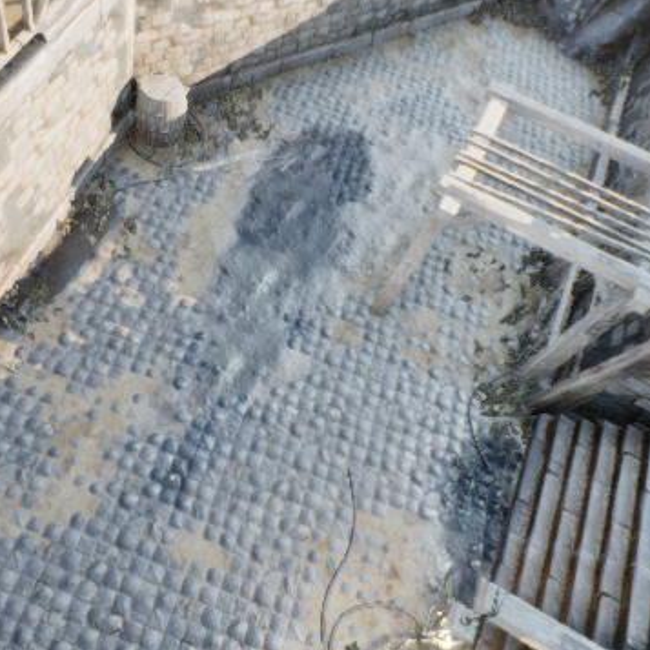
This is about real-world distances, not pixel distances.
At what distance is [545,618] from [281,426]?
14.9ft

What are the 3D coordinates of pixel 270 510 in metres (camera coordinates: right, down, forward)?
(-0.84, 2.71, 8.41)

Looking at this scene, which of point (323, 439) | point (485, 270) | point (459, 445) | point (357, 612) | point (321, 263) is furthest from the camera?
point (485, 270)

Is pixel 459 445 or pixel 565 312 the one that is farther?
pixel 565 312

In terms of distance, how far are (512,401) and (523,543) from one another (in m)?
2.47

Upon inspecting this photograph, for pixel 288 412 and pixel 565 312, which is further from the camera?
pixel 565 312

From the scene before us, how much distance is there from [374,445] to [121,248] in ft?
18.3

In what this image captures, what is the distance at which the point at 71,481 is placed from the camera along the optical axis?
7719 mm

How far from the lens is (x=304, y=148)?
1301cm

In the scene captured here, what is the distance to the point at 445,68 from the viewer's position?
53.5 ft

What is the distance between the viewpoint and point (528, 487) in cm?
977

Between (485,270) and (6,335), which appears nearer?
(6,335)

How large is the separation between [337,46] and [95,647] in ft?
46.3

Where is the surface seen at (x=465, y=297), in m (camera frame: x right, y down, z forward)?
(2.55, -0.51, 11.74)

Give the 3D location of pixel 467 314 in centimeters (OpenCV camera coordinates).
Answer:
(257, -19, 1167)

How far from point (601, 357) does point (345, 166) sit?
6.33m

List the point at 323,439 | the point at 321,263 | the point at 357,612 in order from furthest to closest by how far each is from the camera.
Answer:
the point at 321,263, the point at 323,439, the point at 357,612

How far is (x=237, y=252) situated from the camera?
10865 millimetres

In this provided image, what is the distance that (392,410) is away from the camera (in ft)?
32.8

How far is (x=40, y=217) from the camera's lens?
30.7 feet

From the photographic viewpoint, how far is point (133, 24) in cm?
1040

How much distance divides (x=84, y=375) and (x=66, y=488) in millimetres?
1796

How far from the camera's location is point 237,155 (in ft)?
40.2
